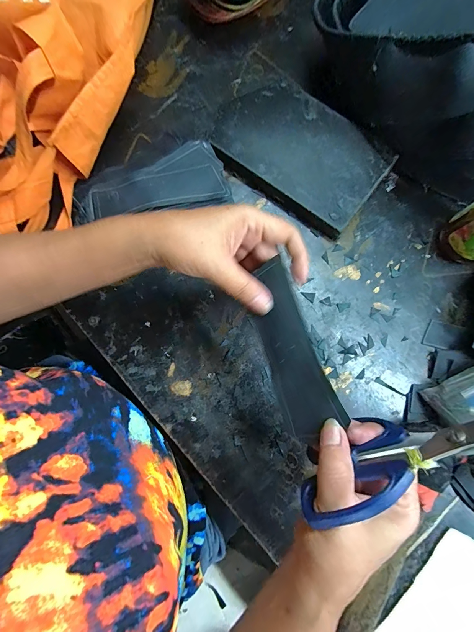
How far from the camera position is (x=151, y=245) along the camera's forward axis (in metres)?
0.240

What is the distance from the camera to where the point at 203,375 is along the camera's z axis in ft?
1.114

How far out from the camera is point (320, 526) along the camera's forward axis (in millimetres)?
198

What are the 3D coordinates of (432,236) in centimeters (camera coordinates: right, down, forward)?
(23.9, -9.8, 37.2)

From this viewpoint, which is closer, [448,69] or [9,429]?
[9,429]

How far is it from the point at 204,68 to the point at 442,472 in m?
0.553

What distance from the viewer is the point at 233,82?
1.331ft

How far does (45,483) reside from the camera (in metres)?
0.196

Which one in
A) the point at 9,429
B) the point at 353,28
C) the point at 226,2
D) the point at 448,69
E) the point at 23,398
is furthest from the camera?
the point at 226,2

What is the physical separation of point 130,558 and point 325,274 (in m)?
0.317

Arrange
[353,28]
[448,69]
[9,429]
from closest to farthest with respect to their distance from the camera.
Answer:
[9,429], [448,69], [353,28]

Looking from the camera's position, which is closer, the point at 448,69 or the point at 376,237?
the point at 448,69

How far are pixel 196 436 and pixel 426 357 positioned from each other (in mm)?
272

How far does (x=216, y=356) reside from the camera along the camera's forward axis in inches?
13.53

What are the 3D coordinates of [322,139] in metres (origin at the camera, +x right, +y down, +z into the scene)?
(0.104, -0.215, 0.370)

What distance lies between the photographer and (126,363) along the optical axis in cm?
34.1

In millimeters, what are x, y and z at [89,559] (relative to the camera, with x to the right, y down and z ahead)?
(-87, 144, 180)

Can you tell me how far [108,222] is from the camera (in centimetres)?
25.1

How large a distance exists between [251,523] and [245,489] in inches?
1.26

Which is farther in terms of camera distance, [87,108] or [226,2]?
[226,2]

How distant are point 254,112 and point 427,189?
0.238m

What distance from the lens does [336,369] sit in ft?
1.126

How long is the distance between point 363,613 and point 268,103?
0.554m
